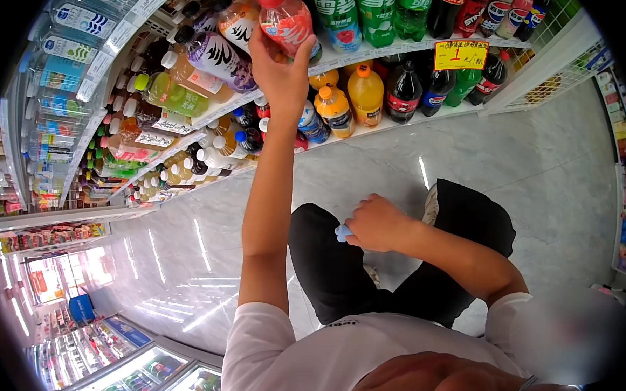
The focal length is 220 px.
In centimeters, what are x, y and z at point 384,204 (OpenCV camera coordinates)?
(12.1, 1.6, 35.0)

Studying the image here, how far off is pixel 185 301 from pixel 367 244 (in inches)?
56.35

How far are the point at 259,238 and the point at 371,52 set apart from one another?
0.384 meters

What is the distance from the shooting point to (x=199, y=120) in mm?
436

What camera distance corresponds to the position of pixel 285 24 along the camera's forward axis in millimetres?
199

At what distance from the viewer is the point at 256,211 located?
0.328m

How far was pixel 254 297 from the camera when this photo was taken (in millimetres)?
287

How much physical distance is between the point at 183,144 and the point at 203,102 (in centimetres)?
18.2

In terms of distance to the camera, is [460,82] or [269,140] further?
[460,82]

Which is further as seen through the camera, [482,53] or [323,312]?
[323,312]

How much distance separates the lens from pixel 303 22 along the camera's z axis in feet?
0.675

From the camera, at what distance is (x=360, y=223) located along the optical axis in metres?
0.365

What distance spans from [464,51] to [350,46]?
25.3cm

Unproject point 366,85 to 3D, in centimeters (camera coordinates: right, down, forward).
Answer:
(12.8, -26.2, 45.6)

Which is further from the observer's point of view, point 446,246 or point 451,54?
point 451,54

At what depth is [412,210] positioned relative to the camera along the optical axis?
791 mm

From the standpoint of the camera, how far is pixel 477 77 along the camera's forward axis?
39.9cm

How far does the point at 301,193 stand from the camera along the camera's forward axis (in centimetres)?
89.4

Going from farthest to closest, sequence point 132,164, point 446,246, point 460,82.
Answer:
point 132,164 > point 460,82 > point 446,246

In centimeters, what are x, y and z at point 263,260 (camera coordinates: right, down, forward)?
(-7.8, 10.2, 32.2)

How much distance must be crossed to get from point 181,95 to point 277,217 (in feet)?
1.027

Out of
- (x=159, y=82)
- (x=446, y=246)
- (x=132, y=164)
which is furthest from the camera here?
(x=132, y=164)

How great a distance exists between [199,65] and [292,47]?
14.8cm
